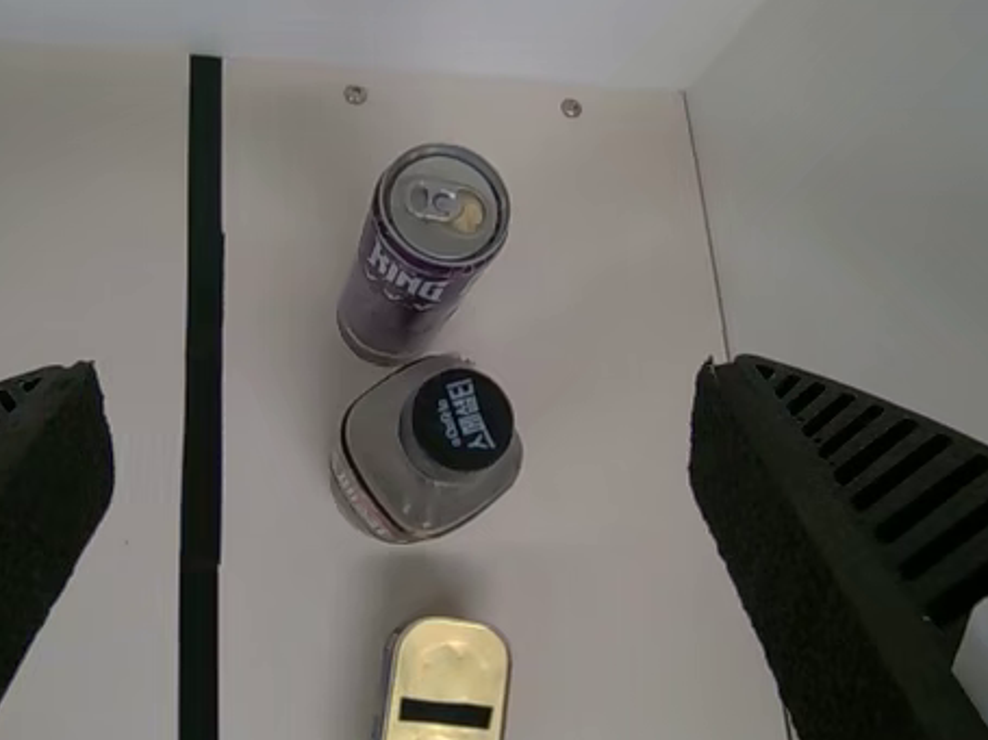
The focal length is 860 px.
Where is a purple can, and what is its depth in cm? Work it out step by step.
Pixel: (439, 211)
Edges: (362, 237), (478, 274)
Apparent size = √((478 − 362)² + (274 − 237)²) = 122 px
Actual size ≈ 5.3 cm
Depth = focal length × actual size ÷ apparent size = 860 × 5.3 ÷ 122 = 37.4 cm
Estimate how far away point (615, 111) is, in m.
0.567
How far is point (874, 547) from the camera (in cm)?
7.7
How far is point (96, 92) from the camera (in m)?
0.484
